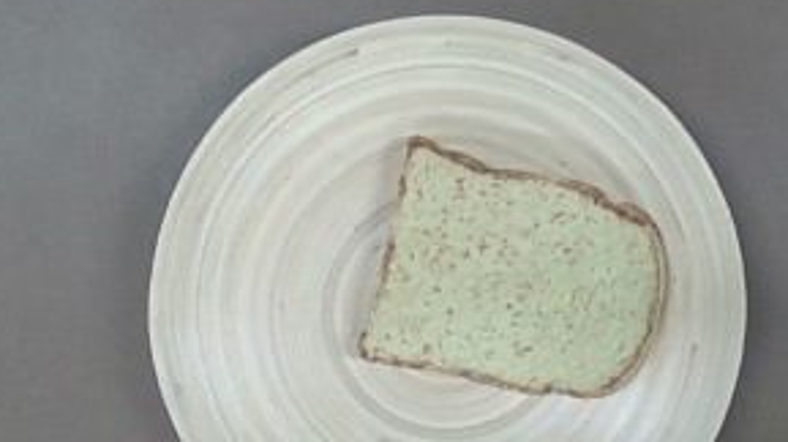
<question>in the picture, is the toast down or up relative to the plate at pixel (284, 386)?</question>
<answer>up</answer>
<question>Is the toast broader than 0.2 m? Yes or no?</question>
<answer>no</answer>
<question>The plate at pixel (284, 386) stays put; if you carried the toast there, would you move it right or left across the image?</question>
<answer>left</answer>
